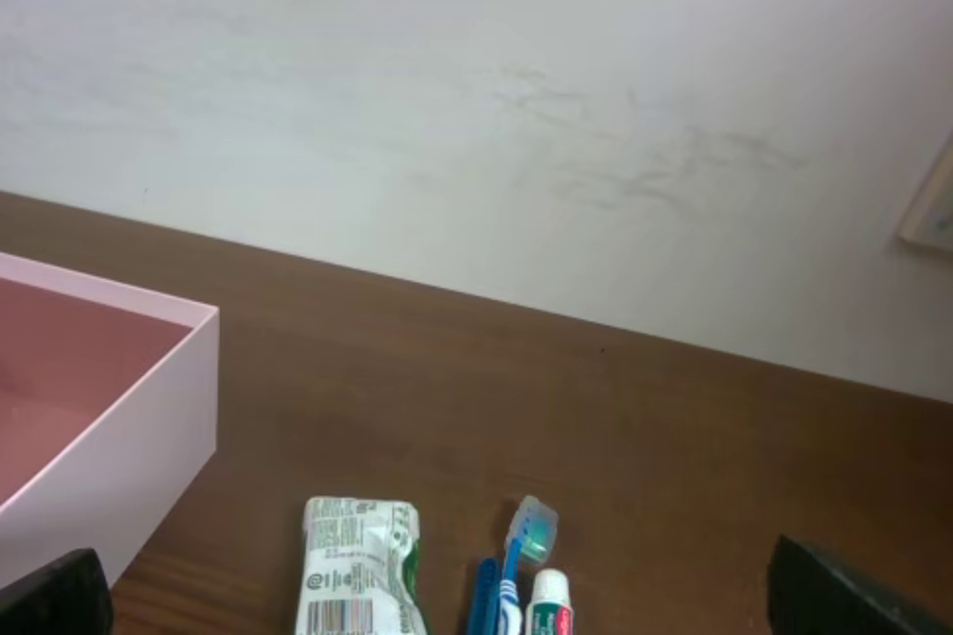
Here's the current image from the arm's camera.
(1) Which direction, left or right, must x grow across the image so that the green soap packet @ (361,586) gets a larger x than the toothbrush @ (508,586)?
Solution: left
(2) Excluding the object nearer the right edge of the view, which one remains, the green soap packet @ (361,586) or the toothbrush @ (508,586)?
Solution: the green soap packet
